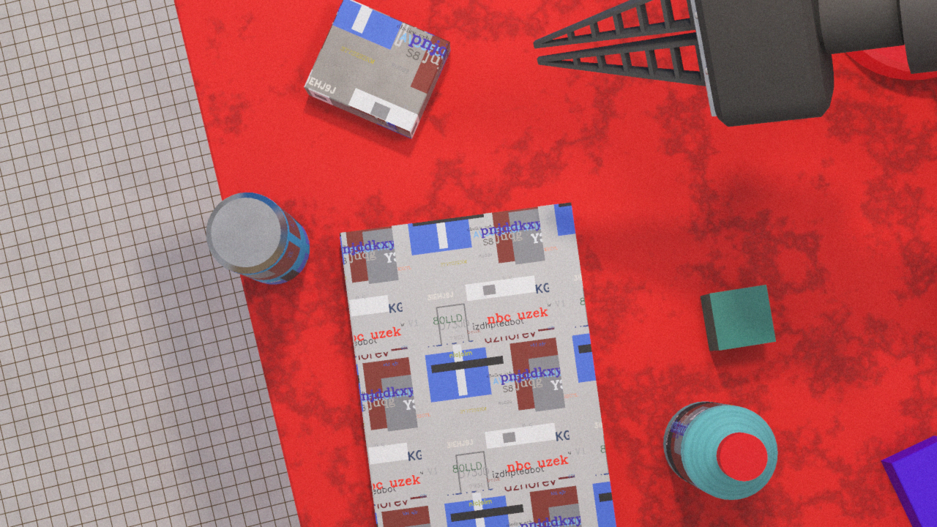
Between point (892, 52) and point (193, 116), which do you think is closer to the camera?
point (892, 52)

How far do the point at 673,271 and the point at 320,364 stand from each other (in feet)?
0.881

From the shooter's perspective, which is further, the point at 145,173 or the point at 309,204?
the point at 145,173

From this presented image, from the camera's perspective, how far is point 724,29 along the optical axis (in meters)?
0.793

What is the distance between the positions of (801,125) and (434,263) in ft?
0.960

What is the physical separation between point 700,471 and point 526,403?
14.7cm

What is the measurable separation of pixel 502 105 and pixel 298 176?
161 mm

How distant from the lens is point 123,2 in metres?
1.709

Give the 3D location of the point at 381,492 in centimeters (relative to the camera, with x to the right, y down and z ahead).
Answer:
(-6.2, 16.4, 100.6)

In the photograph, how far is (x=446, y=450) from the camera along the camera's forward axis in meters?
1.008

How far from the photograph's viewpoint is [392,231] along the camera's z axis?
1.019m

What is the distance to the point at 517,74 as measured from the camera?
41.31 inches

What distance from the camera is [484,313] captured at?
1015mm

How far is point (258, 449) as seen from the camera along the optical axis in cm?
167.2

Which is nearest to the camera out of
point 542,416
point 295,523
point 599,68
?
point 599,68

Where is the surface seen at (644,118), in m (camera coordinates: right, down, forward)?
(0.131, -0.108, 1.047)

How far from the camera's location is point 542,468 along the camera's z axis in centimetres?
100.7
